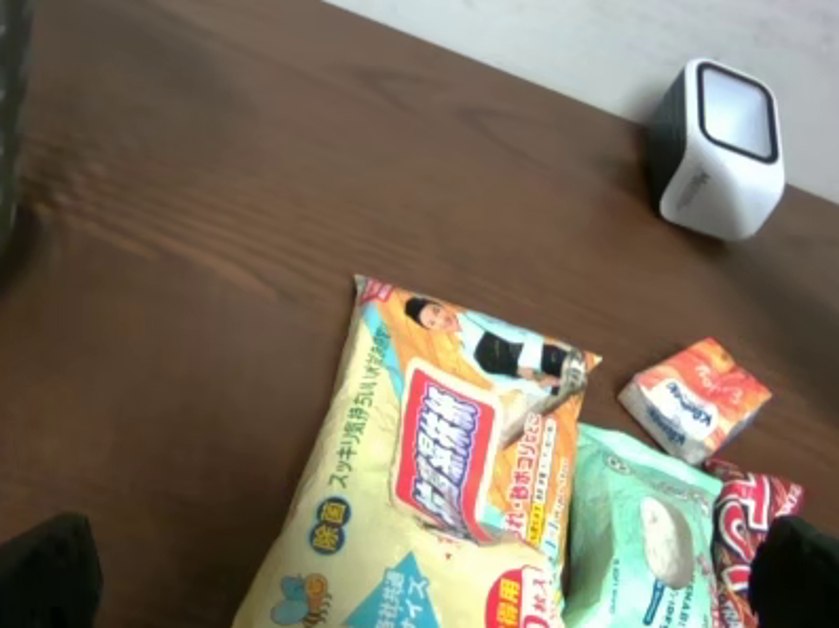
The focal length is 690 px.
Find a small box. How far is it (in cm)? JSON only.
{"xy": [696, 396], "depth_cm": 35.8}
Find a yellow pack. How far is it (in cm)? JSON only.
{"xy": [400, 603], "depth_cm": 21.3}
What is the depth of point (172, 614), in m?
0.234
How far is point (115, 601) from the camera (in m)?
0.231
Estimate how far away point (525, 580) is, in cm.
23.3
